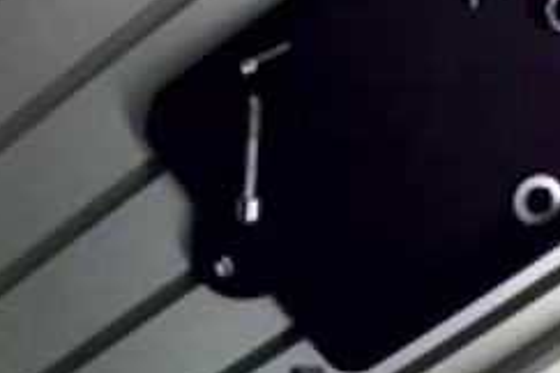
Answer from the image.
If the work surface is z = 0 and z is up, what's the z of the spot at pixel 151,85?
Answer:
0.0cm
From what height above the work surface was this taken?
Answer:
35.2cm
